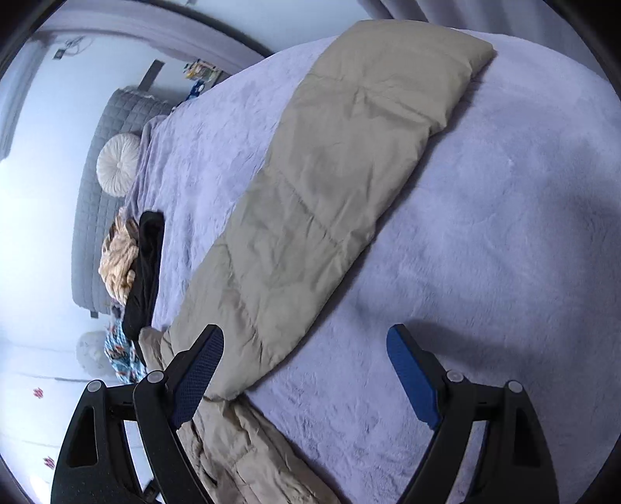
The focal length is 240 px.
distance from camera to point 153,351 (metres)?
Estimated at 0.404 metres.
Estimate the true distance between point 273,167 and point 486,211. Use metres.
My estimate is 0.189 metres.
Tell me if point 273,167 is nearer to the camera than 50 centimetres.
Yes
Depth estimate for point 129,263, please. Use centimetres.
Approximately 89.9 centimetres.
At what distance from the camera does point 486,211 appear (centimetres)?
Estimated at 10.0 centimetres.
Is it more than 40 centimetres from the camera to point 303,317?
No
